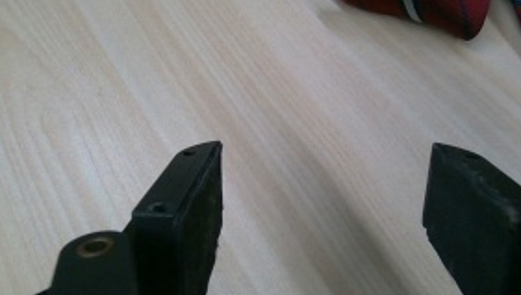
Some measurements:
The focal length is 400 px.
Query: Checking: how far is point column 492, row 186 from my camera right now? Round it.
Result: 8 cm.
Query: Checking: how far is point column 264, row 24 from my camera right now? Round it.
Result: 17 cm.
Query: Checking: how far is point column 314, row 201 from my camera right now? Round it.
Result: 15 cm.
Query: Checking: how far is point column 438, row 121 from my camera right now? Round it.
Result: 15 cm.
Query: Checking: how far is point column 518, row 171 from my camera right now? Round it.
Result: 14 cm.
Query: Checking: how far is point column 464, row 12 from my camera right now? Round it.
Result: 14 cm.
